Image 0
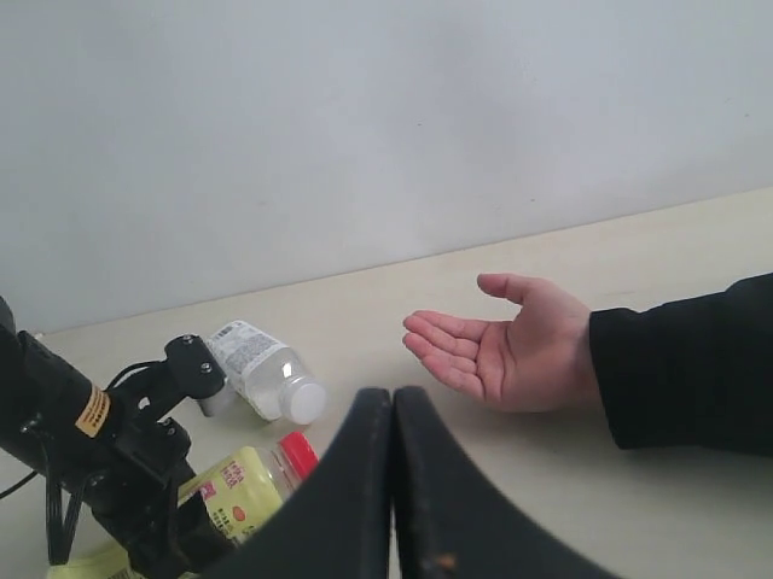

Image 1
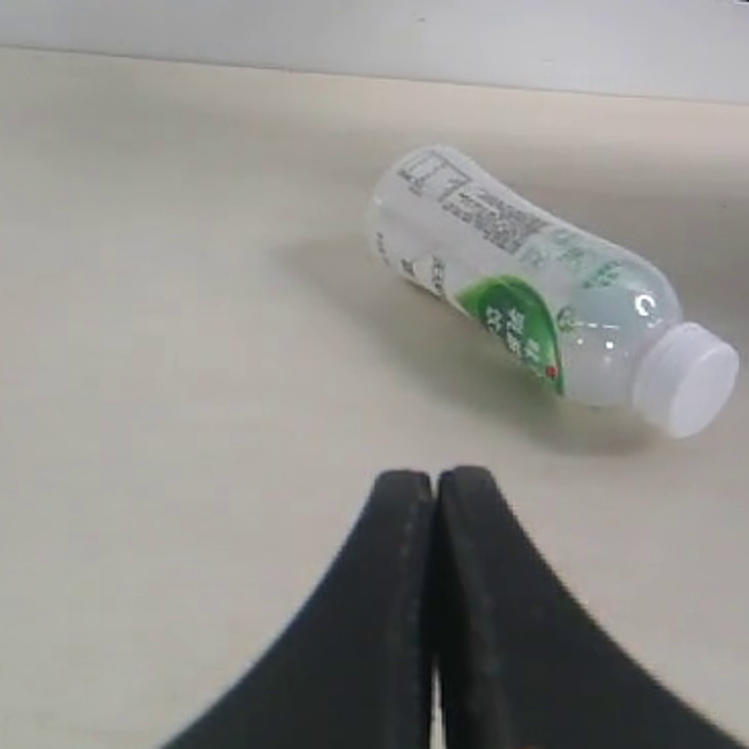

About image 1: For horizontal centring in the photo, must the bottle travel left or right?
left
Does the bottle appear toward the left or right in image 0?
left
